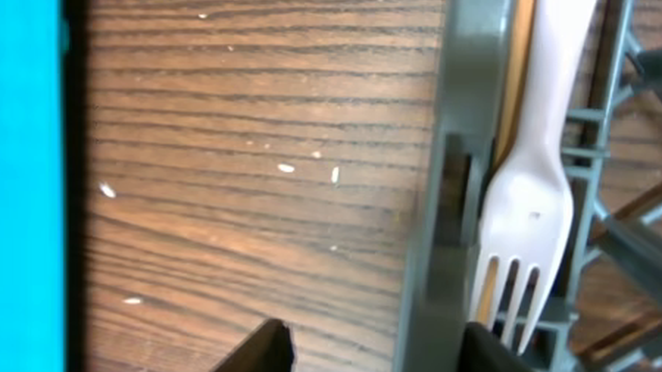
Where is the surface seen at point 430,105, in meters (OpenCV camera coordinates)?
(0.036, -0.030, 0.171)

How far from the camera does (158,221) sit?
20.8 centimetres

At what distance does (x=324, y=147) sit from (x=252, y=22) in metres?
0.06

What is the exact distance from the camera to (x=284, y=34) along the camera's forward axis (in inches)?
7.14

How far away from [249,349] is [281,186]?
11.5 cm

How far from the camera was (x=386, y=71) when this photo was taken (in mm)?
174

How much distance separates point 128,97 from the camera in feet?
0.66

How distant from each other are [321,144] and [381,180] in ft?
0.09

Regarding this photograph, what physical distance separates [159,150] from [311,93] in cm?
6.9

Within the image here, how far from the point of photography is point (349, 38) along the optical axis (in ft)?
0.57

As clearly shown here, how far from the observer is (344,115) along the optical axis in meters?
0.18

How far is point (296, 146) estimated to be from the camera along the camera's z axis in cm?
18.7

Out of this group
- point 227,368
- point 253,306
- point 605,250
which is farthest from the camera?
point 253,306

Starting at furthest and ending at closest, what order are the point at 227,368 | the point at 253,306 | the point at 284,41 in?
the point at 253,306, the point at 284,41, the point at 227,368

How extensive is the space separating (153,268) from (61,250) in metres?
0.04

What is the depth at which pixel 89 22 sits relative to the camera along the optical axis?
20.2 cm

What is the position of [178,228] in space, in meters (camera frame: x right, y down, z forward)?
(-0.063, 0.018, 0.206)

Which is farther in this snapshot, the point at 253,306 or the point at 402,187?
the point at 253,306

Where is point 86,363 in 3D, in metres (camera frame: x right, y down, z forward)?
(-0.111, 0.081, 0.229)

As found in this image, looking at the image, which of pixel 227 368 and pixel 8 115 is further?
pixel 8 115

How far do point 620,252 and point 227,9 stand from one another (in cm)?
16.8

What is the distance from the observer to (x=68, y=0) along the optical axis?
203 millimetres
